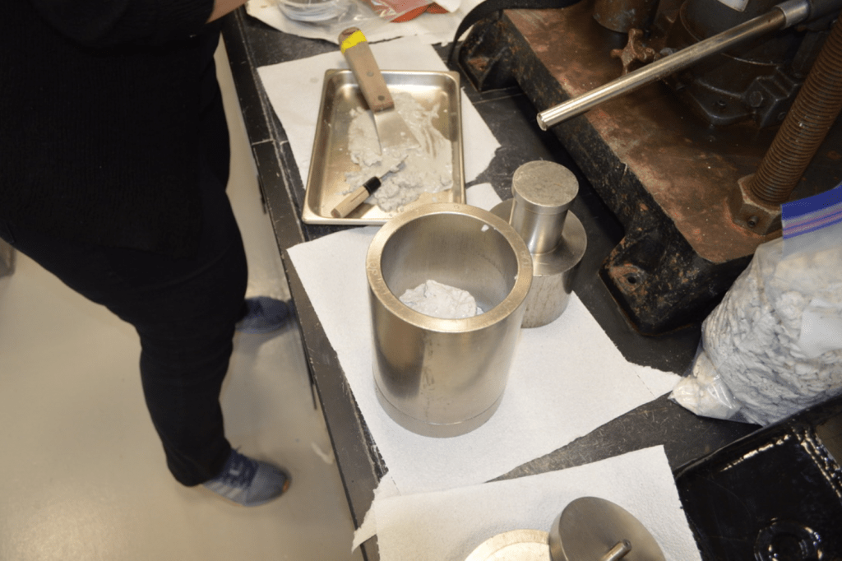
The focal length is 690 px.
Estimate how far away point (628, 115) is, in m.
0.83
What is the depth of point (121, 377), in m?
1.42
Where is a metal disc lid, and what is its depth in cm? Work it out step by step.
Position in the image: (514, 547)
Opposite edges: (467, 556), (547, 542)
Size in the image = sqrt((547 - 467)^2 + (556 - 542)^2) = 81 px
Physical size ≈ 7.2 cm
Depth = focal length * physical size / size in the image = 690 * 7.2 / 81 = 61.3 cm
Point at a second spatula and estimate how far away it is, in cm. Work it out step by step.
Position in the image: (377, 93)
Opposite edges: (346, 30), (404, 150)
Size in the image = sqrt((404 - 346)^2 + (150 - 30)^2) = 133 px
Physical size ≈ 18.8 cm
Depth = focal length * physical size / size in the image = 690 * 18.8 / 133 = 97.5 cm
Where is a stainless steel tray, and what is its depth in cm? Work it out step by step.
Position in the image: (337, 141)
Opposite edges: (302, 210), (458, 81)
Size in the image = sqrt((458 - 302)^2 + (210 - 81)^2) = 202 px
Physical size ≈ 28.8 cm
Depth = focal length * physical size / size in the image = 690 * 28.8 / 202 = 98.4 cm
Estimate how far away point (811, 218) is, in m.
0.61
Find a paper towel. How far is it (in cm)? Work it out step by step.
Position in the image: (531, 398)
Opposite edges: (309, 297), (619, 415)
Size in the image = sqrt((619 - 309)^2 + (415 - 297)^2) = 332 px
Physical size ≈ 35.7 cm
Depth = focal length * physical size / size in the image = 690 * 35.7 / 332 = 74.2 cm
